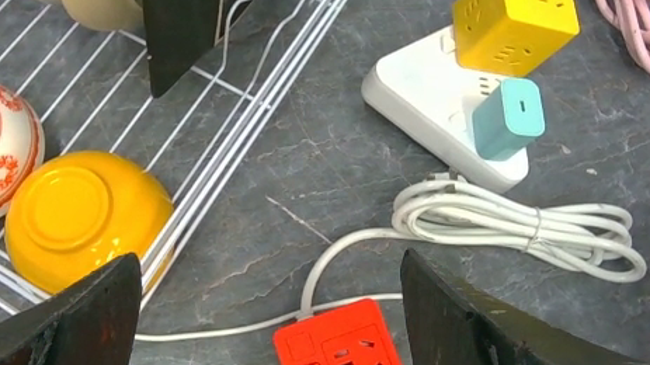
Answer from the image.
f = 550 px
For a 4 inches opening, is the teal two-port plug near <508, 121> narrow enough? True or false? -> true
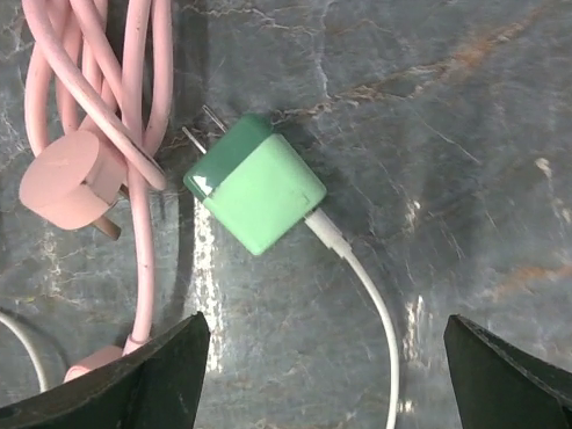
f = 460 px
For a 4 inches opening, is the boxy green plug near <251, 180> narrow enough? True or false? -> true
